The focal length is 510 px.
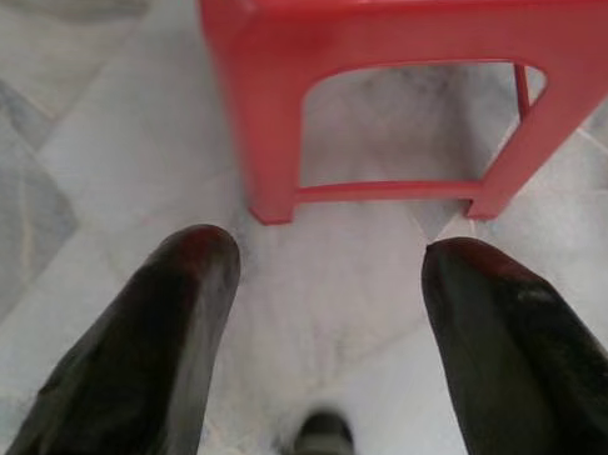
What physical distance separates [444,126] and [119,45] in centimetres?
50.4

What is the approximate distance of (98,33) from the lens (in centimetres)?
77.9

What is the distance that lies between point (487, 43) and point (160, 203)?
20.59 inches

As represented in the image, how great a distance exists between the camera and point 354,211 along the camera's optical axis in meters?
0.677

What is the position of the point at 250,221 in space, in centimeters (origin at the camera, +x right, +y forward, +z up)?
(-7.2, 68.1, 0.7)

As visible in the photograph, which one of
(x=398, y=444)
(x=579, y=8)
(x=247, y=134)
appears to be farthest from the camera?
(x=398, y=444)

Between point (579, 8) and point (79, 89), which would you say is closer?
point (579, 8)

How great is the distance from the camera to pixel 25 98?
2.456ft

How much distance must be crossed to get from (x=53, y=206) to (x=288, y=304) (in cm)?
36.0

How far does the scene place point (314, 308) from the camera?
659 mm

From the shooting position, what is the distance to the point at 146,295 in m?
0.070

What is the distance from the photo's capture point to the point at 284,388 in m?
0.644

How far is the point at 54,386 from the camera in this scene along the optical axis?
6.1cm

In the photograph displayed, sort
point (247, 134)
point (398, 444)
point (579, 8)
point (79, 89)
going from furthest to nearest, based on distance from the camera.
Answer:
point (79, 89) → point (398, 444) → point (247, 134) → point (579, 8)

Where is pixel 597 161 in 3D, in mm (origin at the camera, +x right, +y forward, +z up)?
(392, 677, 88)

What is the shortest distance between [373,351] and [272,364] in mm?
130

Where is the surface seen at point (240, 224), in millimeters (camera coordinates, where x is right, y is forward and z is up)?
(-86, 682, 4)

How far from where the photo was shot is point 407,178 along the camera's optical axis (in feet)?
2.239

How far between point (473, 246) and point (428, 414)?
1.959 ft

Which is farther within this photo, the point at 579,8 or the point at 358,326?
the point at 358,326

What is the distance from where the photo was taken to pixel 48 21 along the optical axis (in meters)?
0.789

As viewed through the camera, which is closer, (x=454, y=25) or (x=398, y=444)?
(x=454, y=25)

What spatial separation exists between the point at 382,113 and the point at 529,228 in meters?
0.249
